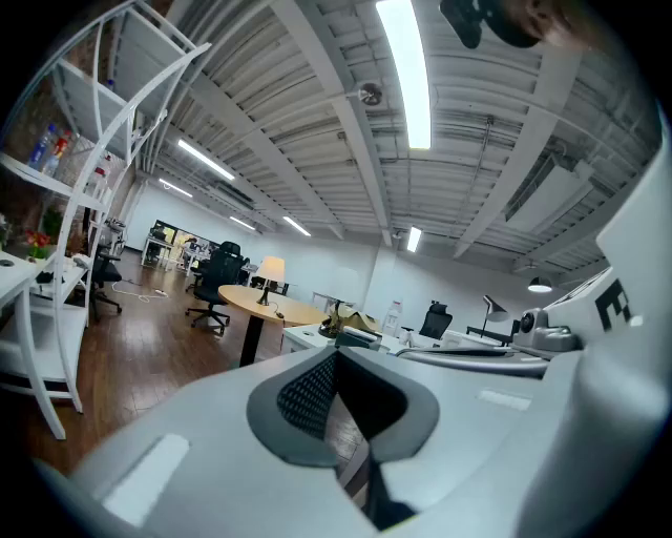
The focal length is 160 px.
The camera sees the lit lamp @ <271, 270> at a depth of 1.07 m.
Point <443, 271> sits 3.92 m from the camera.
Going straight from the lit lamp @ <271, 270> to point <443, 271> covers 4.49 m.
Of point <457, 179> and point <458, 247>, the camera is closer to point <457, 179>.
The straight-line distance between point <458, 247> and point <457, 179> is 2.29 m.
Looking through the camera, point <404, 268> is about 4.39 m away.
